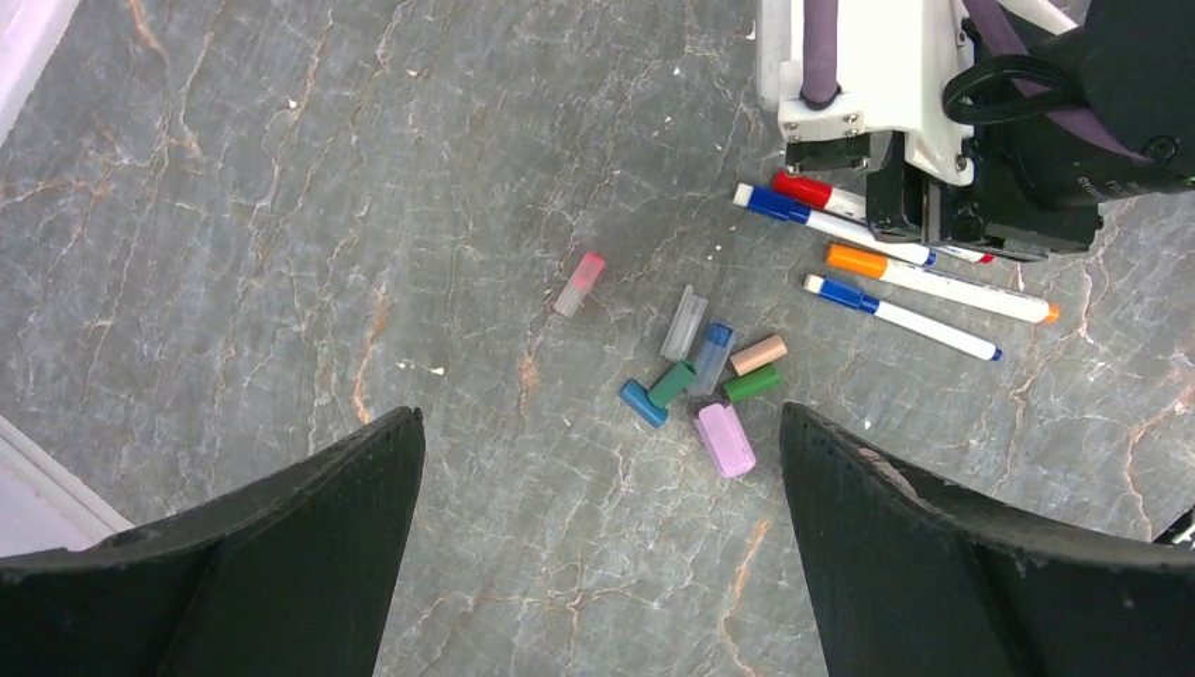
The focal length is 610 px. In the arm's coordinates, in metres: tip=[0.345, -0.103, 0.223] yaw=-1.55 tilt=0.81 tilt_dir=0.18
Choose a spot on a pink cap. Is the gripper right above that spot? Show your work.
Pink cap: at (719, 429)
Going straight down, the gripper lands at: (662, 339)
Offset right in the picture ≈ 0.033 m
Offset up in the picture ≈ -0.049 m
Picture right, in the arm's axes = (cos(yaw), sin(yaw)) = (cos(-1.55), sin(-1.55)) = (0.021, -1.000)
Picture up, in the arm's axes = (-sin(yaw), cos(yaw)) = (1.000, 0.021)
Move = offset right × picture right + offset up × picture up = 0.033 × (0.021, -1.000) + (-0.049) × (1.000, 0.021) = (-0.048, -0.034) m
New position = tip + move = (0.345, -0.103) + (-0.048, -0.034) = (0.297, -0.137) m
Length of the move = √((-0.048)² + (-0.034)²) = 0.059 m
Lined up (within 0.02 m)? 0.059 ≥ 0.02, so no
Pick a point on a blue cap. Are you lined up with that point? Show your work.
Blue cap: at (836, 292)
Going straight down, the gripper lands at: (662, 339)
Offset right in the picture ≈ 0.096 m
Offset up in the picture ≈ 0.027 m
Picture right, in the arm's axes = (cos(yaw), sin(yaw)) = (cos(-1.55), sin(-1.55)) = (0.021, -1.000)
Picture up, in the arm's axes = (-sin(yaw), cos(yaw)) = (1.000, 0.021)
Move = offset right × picture right + offset up × picture up = 0.096 × (0.021, -1.000) + 0.027 × (1.000, 0.021) = (0.029, -0.095) m
New position = tip + move = (0.345, -0.103) + (0.029, -0.095) = (0.374, -0.198) m
Length of the move = √(0.029² + (-0.095)²) = 0.099 m
Lined up (within 0.02 m)? 0.099 ≥ 0.02, so no
